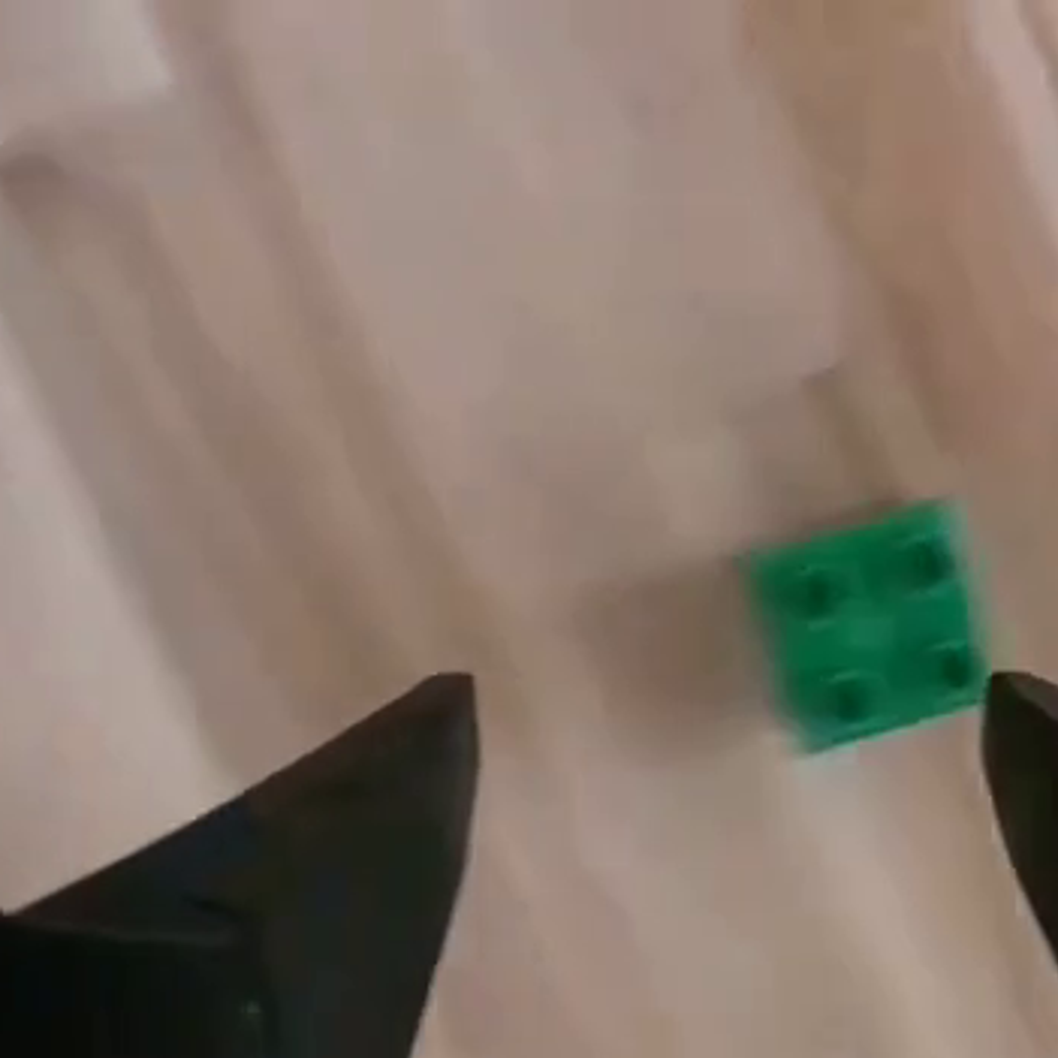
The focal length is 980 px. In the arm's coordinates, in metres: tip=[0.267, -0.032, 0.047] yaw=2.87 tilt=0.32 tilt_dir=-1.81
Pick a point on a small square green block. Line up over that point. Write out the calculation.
Small square green block: at (860, 592)
Spot straight below the gripper: (716, 637)
Error right in the image ≈ 0.024 m
Error up in the image ≈ 0.009 m
Image right, in the arm's axes = (cos(yaw), sin(yaw)) = (cos(2.87), sin(2.87)) = (-0.963, 0.268)
Image up, in the arm's axes = (-sin(yaw), cos(yaw)) = (-0.268, -0.963)
Move = error right · image right + error up · image up = 0.024 · (-0.963, 0.268) + 0.009 · (-0.268, -0.963) = (-0.026, -0.002) m
New position = tip + move = (0.267, -0.032) + (-0.026, -0.002) = (0.241, -0.034) m
Length of the move = √((-0.026)² + (-0.002)²) = 0.026 m
Lined up to begin with (within 0.02 m)? 0.026 ≥ 0.02, so no
